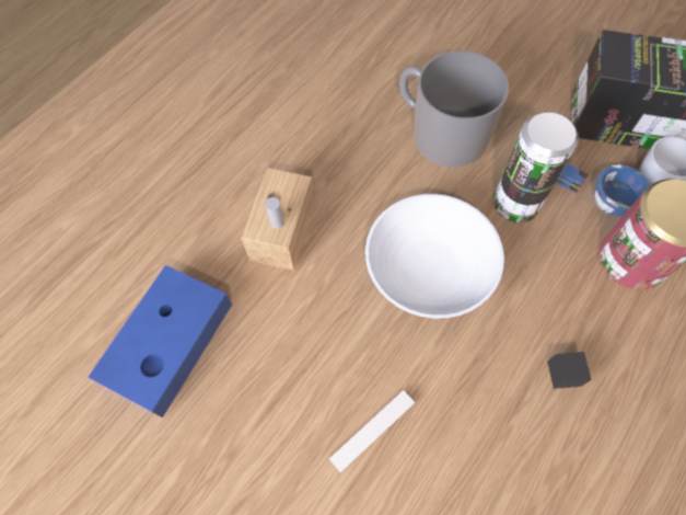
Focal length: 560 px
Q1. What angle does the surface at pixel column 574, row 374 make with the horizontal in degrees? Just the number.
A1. 0

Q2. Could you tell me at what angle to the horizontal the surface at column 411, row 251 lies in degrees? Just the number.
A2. 1

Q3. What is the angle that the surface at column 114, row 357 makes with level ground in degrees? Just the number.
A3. 0

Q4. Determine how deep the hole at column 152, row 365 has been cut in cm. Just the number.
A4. 1.1

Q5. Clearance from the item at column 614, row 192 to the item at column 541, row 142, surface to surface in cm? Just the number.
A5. 6.1

